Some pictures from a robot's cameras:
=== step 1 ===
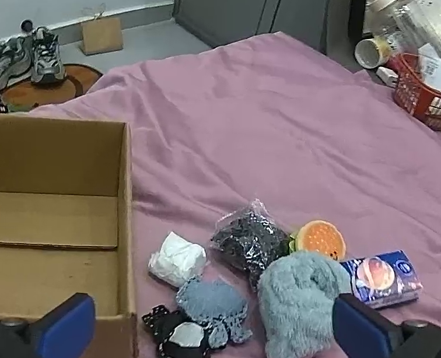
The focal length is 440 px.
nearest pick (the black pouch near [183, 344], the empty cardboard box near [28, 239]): The black pouch
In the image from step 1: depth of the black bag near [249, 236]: 38 centimetres
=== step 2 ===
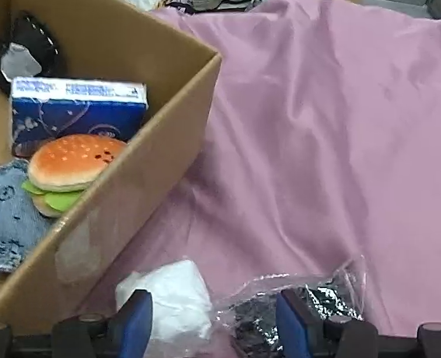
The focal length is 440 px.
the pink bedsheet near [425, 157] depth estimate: 27 centimetres
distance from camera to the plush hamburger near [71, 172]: 19 centimetres
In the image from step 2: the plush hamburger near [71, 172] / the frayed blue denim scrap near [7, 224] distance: 5 centimetres
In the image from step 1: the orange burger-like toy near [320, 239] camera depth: 37 centimetres
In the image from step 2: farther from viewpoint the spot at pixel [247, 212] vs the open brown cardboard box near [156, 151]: The spot at pixel [247, 212]
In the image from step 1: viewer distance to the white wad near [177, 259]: 35 centimetres
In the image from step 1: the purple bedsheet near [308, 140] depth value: 52 centimetres
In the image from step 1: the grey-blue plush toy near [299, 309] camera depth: 29 centimetres
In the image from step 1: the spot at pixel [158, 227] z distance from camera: 39 centimetres
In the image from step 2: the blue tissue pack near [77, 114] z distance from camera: 21 centimetres
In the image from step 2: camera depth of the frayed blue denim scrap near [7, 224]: 19 centimetres
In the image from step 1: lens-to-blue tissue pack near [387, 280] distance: 36 centimetres
